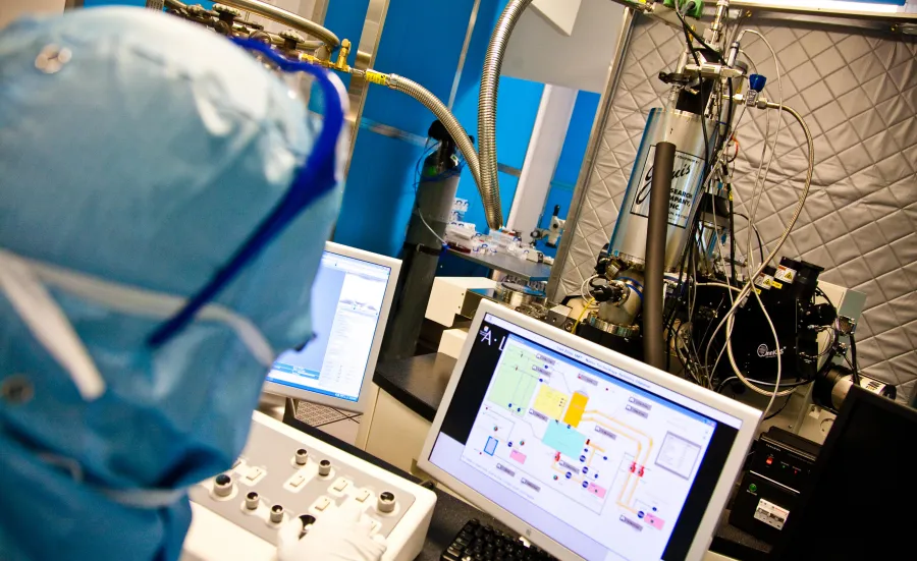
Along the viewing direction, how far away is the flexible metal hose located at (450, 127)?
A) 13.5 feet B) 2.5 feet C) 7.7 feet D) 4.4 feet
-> C)
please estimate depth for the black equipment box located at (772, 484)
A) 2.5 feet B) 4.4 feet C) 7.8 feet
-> B)
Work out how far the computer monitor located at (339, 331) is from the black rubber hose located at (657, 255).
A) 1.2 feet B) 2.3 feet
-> B)
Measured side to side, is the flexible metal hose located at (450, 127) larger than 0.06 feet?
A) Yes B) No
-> A)
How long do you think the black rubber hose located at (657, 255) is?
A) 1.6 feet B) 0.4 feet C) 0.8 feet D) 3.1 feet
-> A)
